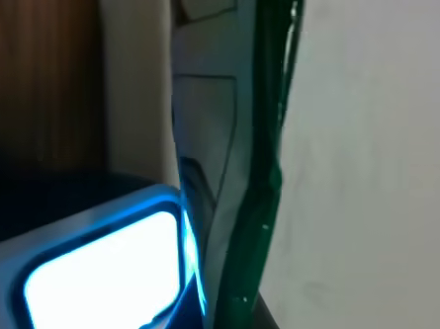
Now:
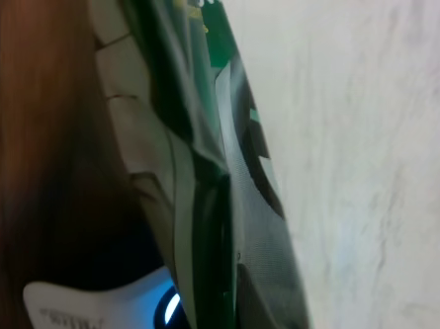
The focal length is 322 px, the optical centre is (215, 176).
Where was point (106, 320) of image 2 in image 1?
out of view
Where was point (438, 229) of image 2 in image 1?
[340, 208]
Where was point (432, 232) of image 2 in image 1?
[334, 211]
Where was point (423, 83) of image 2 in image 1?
[330, 58]
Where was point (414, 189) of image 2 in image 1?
[319, 166]
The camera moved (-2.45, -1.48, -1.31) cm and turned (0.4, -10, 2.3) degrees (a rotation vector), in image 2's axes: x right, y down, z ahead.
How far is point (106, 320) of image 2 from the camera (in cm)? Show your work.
Same point in image 1: out of view, so can't triangulate
Depth ≈ 12.9 cm
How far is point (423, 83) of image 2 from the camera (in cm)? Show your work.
Same point in image 1: (330, 58)
Lens distortion: small
Without the rotation = (330, 58) rotated by (-0.4, 10, -2.3) degrees = (392, 45)
Shift in y = 45 - 83 = -38 px
Pixels from centre = 45 - 176 = -131 px
Depth = (focal length * move down - pixels from centre * move ahead) / shift = (322 * (-1.48) - (-131) * (-1.31)) / (-38) = (-476.56 - 171.61) / (-38) = -648.17 / (-38) = 17.1 cm
